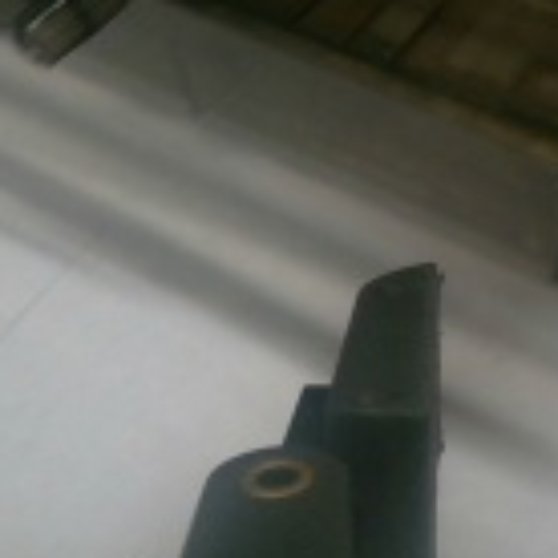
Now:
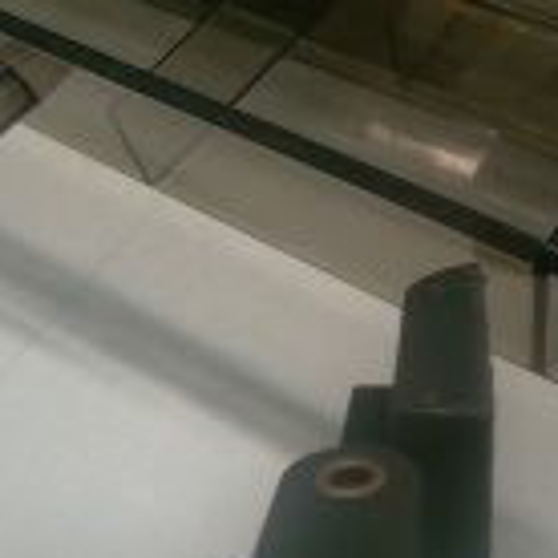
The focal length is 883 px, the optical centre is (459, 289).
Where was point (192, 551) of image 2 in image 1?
out of view
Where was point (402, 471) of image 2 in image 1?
on the gripper
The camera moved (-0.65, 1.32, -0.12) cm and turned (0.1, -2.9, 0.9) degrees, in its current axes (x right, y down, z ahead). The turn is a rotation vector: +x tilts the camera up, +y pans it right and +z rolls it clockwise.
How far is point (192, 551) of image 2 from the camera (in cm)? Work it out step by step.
Match in image 1: out of view, so can't triangulate
Depth ≈ 15.1 cm
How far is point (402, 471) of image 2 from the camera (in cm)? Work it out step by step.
Match in image 1: it moves with the camera, so can't triangulate
Depth ≈ 7.0 cm
